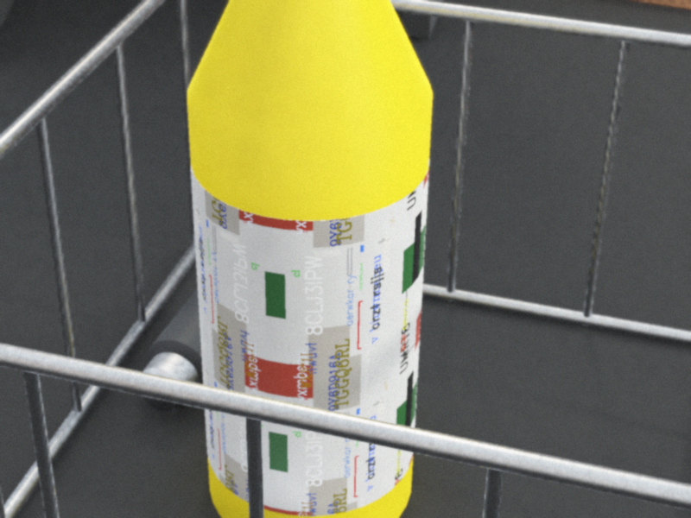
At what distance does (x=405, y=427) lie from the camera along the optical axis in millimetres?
264

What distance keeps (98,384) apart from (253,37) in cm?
9.2

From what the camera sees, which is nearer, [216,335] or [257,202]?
[257,202]

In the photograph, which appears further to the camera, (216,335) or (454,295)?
(454,295)

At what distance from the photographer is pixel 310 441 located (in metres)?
0.368

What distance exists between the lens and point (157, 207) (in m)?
0.548

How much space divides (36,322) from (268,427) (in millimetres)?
147

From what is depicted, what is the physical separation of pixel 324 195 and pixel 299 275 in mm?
24

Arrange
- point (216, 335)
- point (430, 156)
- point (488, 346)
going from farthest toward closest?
point (430, 156) → point (488, 346) → point (216, 335)

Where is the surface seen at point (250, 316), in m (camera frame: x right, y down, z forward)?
(-0.024, 0.015, 0.349)

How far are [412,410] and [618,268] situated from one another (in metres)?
0.157

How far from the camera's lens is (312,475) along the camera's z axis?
0.375m

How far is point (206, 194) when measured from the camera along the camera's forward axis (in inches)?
13.40

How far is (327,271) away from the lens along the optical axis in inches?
13.29

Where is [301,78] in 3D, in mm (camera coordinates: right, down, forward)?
(-10, -42, 316)

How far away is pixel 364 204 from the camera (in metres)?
0.330

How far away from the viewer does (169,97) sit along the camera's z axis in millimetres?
627

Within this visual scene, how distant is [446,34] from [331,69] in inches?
15.10

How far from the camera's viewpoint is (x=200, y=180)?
1.119ft

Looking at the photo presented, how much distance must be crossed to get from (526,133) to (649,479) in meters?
0.364

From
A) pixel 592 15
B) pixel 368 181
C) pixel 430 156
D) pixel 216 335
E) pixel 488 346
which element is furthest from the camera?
pixel 592 15

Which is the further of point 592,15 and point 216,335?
point 592,15

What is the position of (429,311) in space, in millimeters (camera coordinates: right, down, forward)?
(30, 19, 491)
